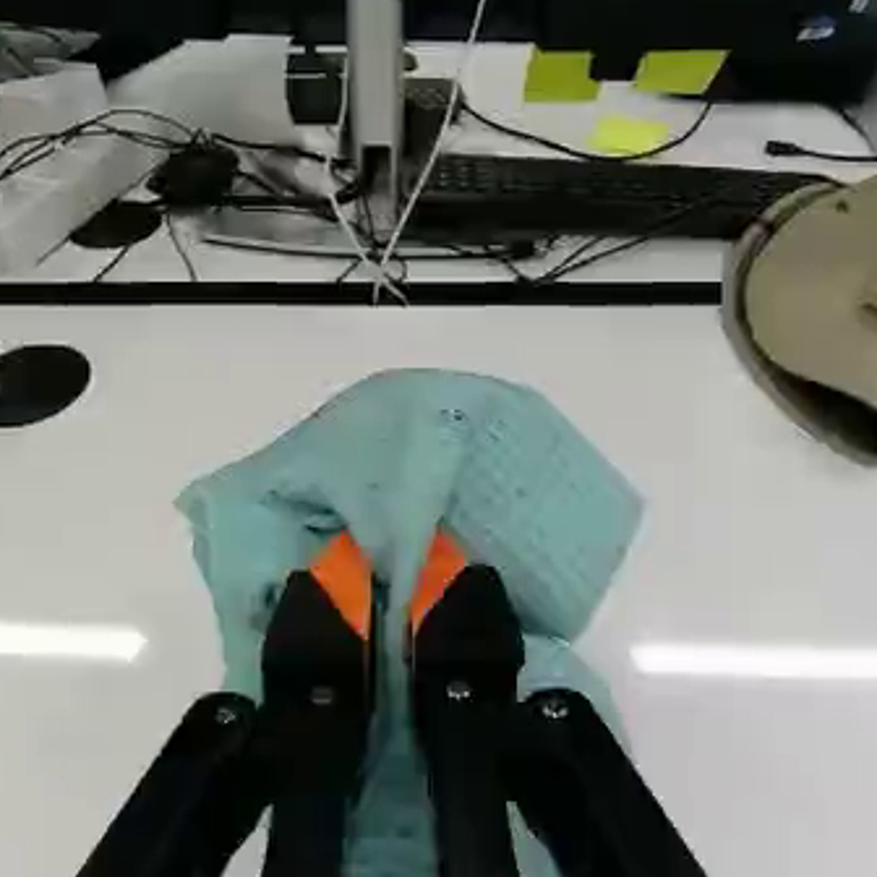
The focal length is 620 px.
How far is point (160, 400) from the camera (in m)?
0.45
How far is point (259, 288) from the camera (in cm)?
53.8
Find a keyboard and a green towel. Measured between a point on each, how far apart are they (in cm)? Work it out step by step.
Keyboard: pixel (478, 199), depth ≈ 56.4 cm
Green towel: pixel (565, 523), depth ≈ 17.6 cm
Offset across the image ≈ 24.7 cm
Depth offset = 56.4 - 17.6 = 38.8 cm
Distance = √(offset across the image² + depth offset²) = √(24.7² + 38.8²) = 46.0 cm
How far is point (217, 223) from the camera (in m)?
0.59
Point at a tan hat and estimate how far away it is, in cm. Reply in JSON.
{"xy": [867, 314], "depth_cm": 47.5}
